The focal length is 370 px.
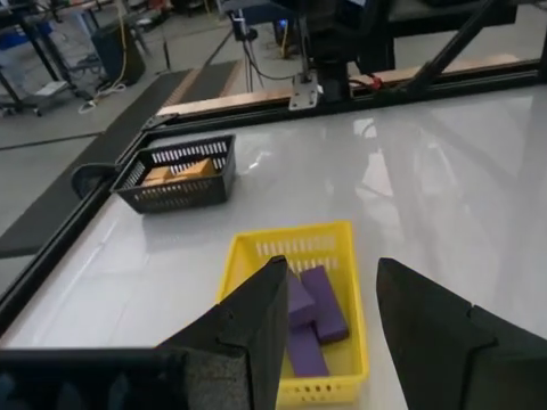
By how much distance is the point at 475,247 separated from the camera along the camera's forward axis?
0.377 metres

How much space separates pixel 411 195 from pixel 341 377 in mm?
303

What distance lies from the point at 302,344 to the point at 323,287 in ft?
0.223

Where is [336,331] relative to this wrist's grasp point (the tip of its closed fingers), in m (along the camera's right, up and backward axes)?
(0.035, -0.087, -0.198)

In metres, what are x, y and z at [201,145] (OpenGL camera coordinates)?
(-0.116, 0.097, -0.609)

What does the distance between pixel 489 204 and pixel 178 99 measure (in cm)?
374.4

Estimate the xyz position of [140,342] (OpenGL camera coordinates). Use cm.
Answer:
(-13.1, -13.7, -37.5)

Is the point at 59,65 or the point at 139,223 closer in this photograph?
the point at 139,223

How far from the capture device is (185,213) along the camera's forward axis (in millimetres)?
549

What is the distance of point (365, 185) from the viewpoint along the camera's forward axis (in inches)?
20.03

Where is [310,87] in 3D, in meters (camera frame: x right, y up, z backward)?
(0.078, 0.243, -0.758)

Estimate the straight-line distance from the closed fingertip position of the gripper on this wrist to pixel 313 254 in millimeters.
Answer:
270

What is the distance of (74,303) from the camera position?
44.3cm

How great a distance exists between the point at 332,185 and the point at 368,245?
135 millimetres

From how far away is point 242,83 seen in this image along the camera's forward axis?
366.6 cm

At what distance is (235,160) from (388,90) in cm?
31.9

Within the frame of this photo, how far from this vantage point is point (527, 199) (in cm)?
41.5

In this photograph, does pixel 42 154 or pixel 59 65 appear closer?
pixel 42 154

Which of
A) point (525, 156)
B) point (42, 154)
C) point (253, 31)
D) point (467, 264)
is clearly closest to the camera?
point (467, 264)

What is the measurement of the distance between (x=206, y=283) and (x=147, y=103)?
4.044 metres

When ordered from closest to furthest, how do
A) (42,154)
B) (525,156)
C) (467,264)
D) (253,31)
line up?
(467,264) → (525,156) → (253,31) → (42,154)

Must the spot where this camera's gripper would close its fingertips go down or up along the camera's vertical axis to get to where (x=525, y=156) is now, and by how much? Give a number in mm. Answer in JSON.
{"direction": "up", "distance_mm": 87}

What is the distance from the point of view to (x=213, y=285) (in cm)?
42.0

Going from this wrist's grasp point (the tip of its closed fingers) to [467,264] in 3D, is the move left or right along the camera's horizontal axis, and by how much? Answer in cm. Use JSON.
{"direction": "right", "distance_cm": 18.0}

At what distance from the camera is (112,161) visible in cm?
310.3

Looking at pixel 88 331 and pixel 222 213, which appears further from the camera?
pixel 222 213

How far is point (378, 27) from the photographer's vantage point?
103.8cm
